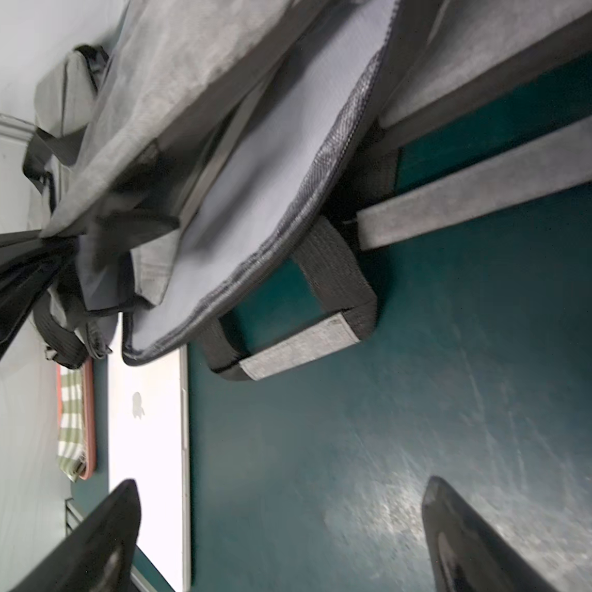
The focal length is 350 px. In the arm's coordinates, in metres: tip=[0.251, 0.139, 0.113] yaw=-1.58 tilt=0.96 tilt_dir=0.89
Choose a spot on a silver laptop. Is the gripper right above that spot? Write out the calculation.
Silver laptop: pixel (144, 430)
Going straight down, the gripper lands at: (440, 429)
Error right in the image ≈ -0.338 m
Error up in the image ≈ -0.067 m
Image right, in the arm's axes = (cos(yaw), sin(yaw)) = (cos(-1.58), sin(-1.58)) = (-0.009, -1.000)
Image up, in the arm's axes = (-sin(yaw), cos(yaw)) = (1.000, -0.009)
Move = error right × image right + error up × image up = -0.338 × (-0.009, -1.000) + (-0.067) × (1.000, -0.009) = (-0.064, 0.339) m
Goal = tip + move = (0.251, 0.139) + (-0.064, 0.339) = (0.187, 0.478) m
Length of the move = √((-0.064)² + 0.339²) = 0.345 m
Lined up (within 0.02 m)? 0.345 ≥ 0.02, so no
